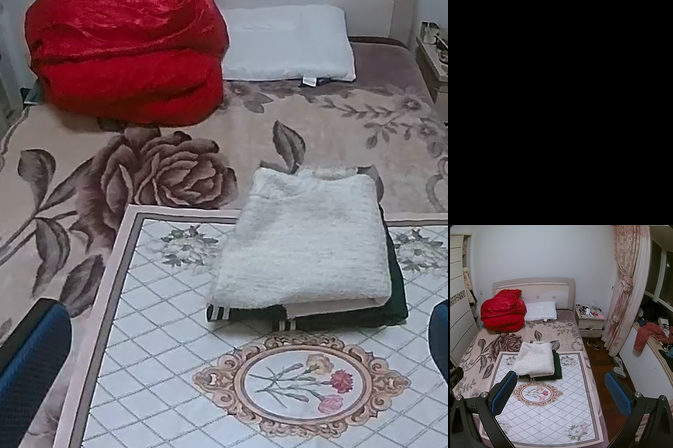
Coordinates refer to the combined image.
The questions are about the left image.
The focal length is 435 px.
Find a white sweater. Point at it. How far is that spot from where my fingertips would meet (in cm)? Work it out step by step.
Where the fingertips would meet: pixel (249, 290), depth ≈ 13.1 cm
White sweater: pixel (305, 240), depth ≈ 70.2 cm
Forward = object depth - fingertip depth = 70.2 - 13.1 = 57.1 cm
Right of the fingertips ≈ 9.2 cm
Down from the fingertips ≈ 6.9 cm
Distance = √(forward² + right² + down²) = √(57.1² + 9.2² + 6.9²) = 58.2 cm
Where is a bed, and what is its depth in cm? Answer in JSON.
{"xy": [118, 148], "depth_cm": 116.8}
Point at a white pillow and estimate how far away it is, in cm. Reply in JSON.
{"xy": [291, 42], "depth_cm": 146.6}
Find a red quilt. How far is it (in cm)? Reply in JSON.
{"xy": [124, 42], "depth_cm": 110.2}
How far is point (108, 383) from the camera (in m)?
0.674
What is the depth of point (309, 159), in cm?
112.4
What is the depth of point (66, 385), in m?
0.667
